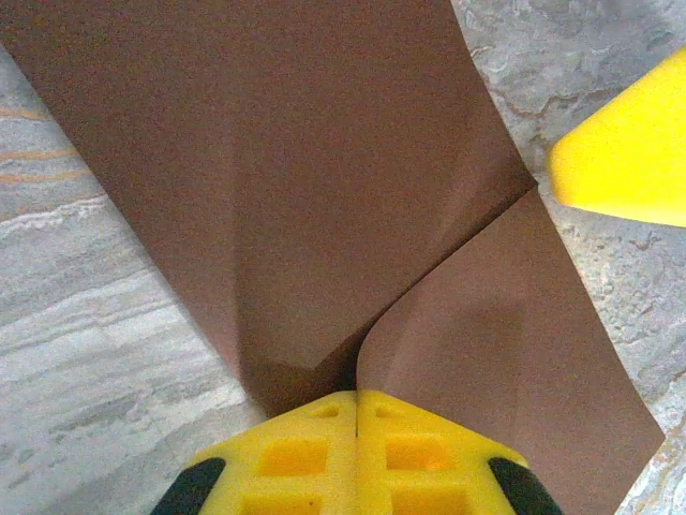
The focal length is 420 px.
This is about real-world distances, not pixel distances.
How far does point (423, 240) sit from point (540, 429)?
64 mm

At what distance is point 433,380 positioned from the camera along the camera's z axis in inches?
4.07

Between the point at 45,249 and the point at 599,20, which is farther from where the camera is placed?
the point at 599,20

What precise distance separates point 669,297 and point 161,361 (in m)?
0.16

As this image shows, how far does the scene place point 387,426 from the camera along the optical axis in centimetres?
7.3

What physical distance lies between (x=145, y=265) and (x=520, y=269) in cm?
9.4

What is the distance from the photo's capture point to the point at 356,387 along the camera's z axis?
0.314ft

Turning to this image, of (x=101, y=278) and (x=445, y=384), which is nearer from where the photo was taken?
(x=101, y=278)

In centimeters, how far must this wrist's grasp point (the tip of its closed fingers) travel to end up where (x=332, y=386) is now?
0.8

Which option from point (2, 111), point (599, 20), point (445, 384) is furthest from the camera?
point (599, 20)

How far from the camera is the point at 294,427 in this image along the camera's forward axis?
74 mm

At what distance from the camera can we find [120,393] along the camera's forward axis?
7.8 cm

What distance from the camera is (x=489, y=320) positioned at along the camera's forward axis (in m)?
0.11

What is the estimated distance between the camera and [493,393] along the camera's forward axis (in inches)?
4.35

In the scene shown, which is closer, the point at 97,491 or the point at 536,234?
the point at 97,491

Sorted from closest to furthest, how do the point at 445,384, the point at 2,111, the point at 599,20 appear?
the point at 2,111 → the point at 445,384 → the point at 599,20

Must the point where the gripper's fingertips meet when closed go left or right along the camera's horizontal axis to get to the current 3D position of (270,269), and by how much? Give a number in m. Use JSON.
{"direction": "left", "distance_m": 0.018}

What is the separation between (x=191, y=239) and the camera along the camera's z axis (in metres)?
0.08

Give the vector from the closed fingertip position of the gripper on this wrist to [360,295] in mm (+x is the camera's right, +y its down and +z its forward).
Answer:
(2, -26, 4)

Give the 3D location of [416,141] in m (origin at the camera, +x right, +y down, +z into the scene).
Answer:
(0.017, -0.029, 0.105)

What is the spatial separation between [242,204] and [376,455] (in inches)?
2.12

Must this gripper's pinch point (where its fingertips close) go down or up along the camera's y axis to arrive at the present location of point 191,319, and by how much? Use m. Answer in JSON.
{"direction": "up", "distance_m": 0.023}

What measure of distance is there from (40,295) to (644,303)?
0.543 feet

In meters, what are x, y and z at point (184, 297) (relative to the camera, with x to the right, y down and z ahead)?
(-0.032, 0.008, 0.082)

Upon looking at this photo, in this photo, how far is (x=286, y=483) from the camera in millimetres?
59

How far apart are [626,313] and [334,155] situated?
0.354ft

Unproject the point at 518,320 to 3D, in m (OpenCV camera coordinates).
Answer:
(0.047, 0.017, 0.115)
